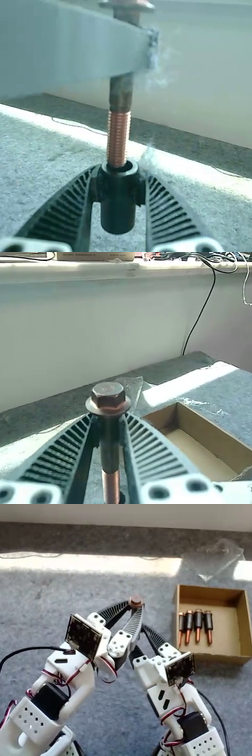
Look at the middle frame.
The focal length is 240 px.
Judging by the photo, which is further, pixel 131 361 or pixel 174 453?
pixel 131 361

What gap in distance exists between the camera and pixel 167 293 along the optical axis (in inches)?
24.43

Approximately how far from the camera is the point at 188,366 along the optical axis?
693 millimetres

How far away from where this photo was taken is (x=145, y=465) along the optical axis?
0.293 feet

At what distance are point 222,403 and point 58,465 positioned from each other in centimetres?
49.6

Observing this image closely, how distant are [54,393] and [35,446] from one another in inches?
6.42

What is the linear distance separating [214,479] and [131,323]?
1.267ft

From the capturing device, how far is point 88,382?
1.891 ft

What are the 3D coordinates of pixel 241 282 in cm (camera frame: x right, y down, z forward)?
(38.4, -31.9, 80.9)

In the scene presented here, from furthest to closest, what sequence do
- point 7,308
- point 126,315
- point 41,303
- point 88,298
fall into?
point 126,315
point 88,298
point 41,303
point 7,308

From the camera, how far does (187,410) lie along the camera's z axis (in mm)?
414

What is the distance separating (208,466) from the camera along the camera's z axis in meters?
0.36

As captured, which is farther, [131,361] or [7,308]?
[131,361]

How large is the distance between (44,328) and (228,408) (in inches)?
16.19

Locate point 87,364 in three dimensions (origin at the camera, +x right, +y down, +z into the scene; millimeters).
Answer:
(-91, -33, 554)

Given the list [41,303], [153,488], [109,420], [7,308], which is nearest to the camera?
[153,488]

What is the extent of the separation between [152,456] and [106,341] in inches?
19.19

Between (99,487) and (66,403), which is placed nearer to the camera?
(99,487)

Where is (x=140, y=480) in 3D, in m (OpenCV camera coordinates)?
(0.005, 0.035, 0.082)

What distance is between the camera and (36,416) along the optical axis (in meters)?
0.46

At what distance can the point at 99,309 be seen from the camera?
517mm

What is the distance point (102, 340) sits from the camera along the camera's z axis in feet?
1.82

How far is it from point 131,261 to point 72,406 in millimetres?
333
